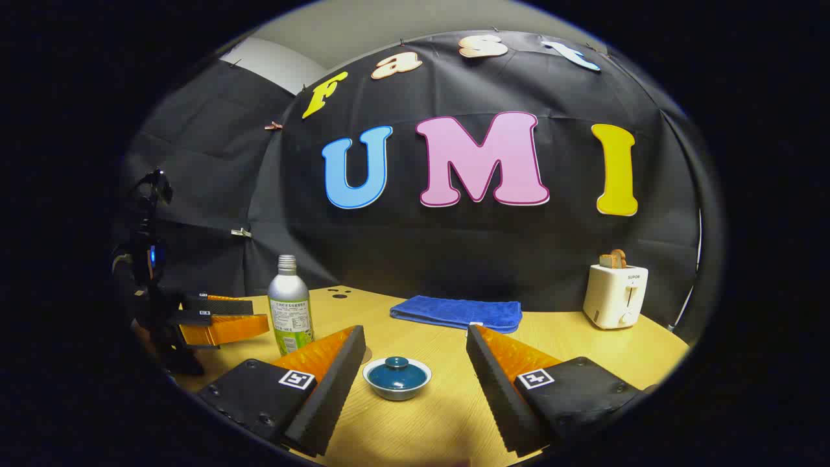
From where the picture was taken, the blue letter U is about 796 mm away.
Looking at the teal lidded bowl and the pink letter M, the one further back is the pink letter M.
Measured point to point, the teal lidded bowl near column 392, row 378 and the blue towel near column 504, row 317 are 392 mm apart.
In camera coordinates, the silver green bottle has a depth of 226 mm.
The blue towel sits 481 mm from the camera.
